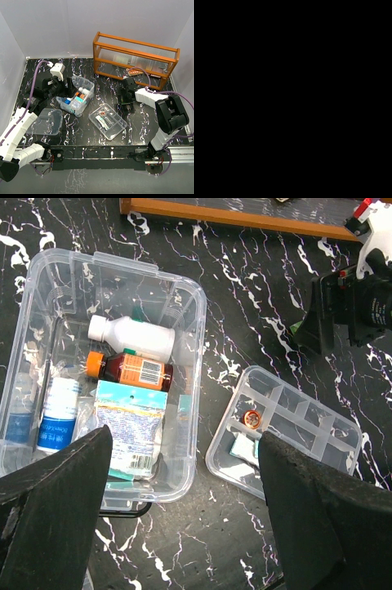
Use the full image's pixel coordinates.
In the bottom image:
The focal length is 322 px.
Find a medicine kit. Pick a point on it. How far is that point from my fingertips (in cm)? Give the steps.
Where the fingertips would meet: at (182, 437), depth ≈ 14.9 cm
Medicine kit: at (115, 265), depth ≈ 30.5 cm
Forward = object depth - fingertip depth = 30.5 - 14.9 = 15.6 cm
Right of the fingertips ≈ -6.6 cm
Down from the fingertips ≈ -14.4 cm
Distance = √(forward² + right² + down²) = √(15.6² + (-6.6)² + (-14.4)²) = 22.2 cm
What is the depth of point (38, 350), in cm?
33.9
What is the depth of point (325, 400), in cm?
48.3
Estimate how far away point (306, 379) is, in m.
0.48
